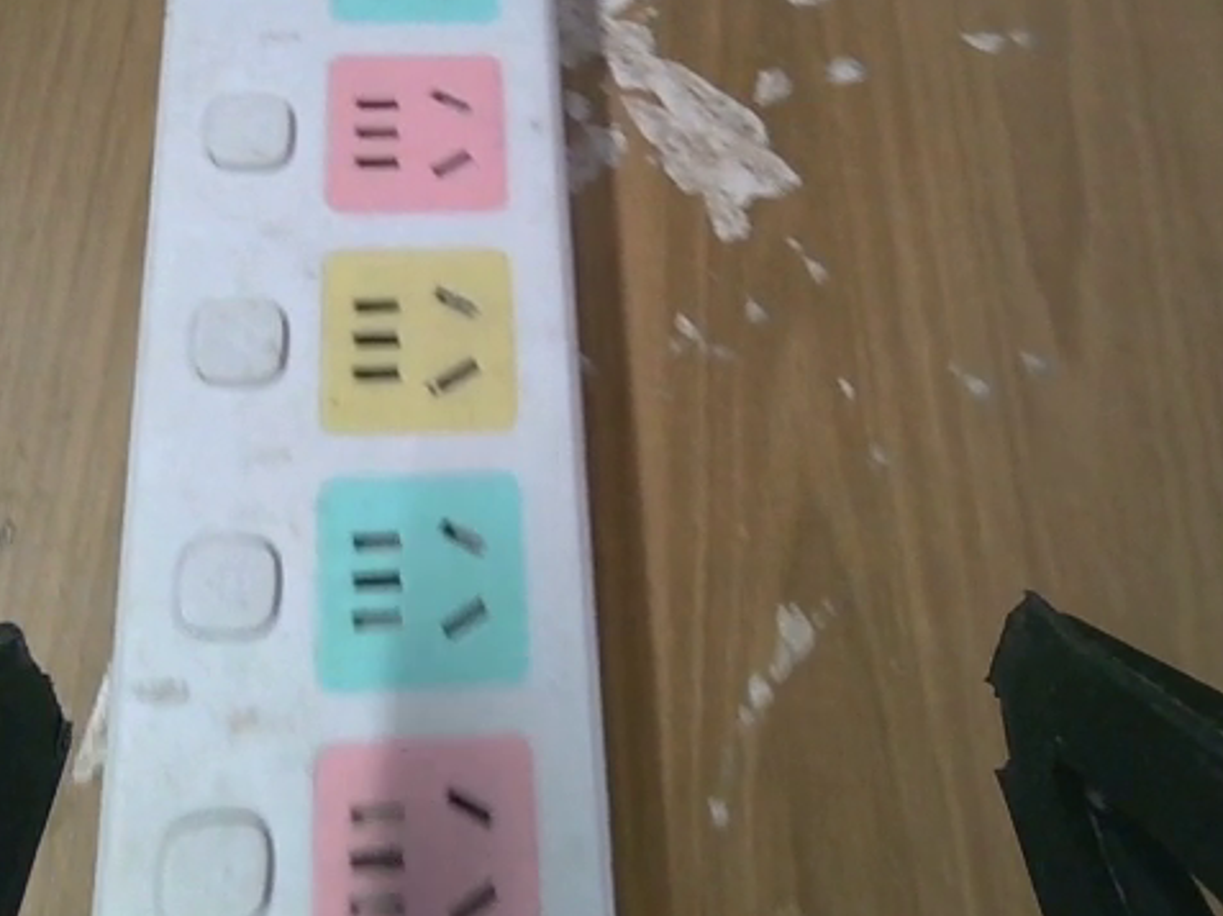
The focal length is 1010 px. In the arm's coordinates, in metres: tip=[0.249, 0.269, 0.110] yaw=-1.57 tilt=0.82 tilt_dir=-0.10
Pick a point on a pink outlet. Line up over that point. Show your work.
Pink outlet: pixel (424, 830)
Where the gripper would land: (482, 690)
Offset right in the picture ~ -0.008 m
Offset up in the picture ~ -0.021 m
Picture right, in the arm's axes = (cos(yaw), sin(yaw)) = (cos(-1.57), sin(-1.57)) = (0.001, -1.000)
Picture up, in the arm's axes = (-sin(yaw), cos(yaw)) = (1.000, 0.001)
Move = offset right * picture right + offset up * picture up = -0.008 * (0.001, -1.000) + (-0.021) * (1.000, 0.001) = (-0.021, 0.008) m
Target = tip + move = (0.249, 0.269) + (-0.021, 0.008) = (0.228, 0.277) m
Length of the move = sqrt((-0.021)**2 + 0.008**2) = 0.022 m
Lined up already (within 0.02 m)? 0.022 >= 0.02, so no
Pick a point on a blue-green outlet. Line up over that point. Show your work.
Blue-green outlet: pixel (424, 599)
Where the gripper would land: (482, 690)
Offset right in the picture ~ -0.009 m
Offset up in the picture ~ 0.014 m
Picture right, in the arm's axes = (cos(yaw), sin(yaw)) = (cos(-1.57), sin(-1.57)) = (0.001, -1.000)
Picture up, in the arm's axes = (-sin(yaw), cos(yaw)) = (1.000, 0.001)
Move = offset right * picture right + offset up * picture up = -0.009 * (0.001, -1.000) + 0.014 * (1.000, 0.001) = (0.014, 0.009) m
Target = tip + move = (0.249, 0.269) + (0.014, 0.009) = (0.263, 0.278) m
Length of the move = sqrt(0.014**2 + 0.009**2) = 0.017 m
Lined up already (within 0.02 m)? 0.017 < 0.02, so yes
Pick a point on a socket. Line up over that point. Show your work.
Socket: pixel (419, 352)
Where the gripper would land: (482, 690)
Offset right in the picture ~ -0.011 m
Offset up in the picture ~ 0.056 m
Picture right, in the arm's axes = (cos(yaw), sin(yaw)) = (cos(-1.57), sin(-1.57)) = (0.001, -1.000)
Picture up, in the arm's axes = (-sin(yaw), cos(yaw)) = (1.000, 0.001)
Move = offset right * picture right + offset up * picture up = -0.011 * (0.001, -1.000) + 0.056 * (1.000, 0.001) = (0.056, 0.011) m
Target = tip + move = (0.249, 0.269) + (0.056, 0.011) = (0.305, 0.280) m
Length of the move = sqrt(0.056**2 + 0.011**2) = 0.057 m
Lined up already (within 0.02 m)? 0.057 >= 0.02, so no
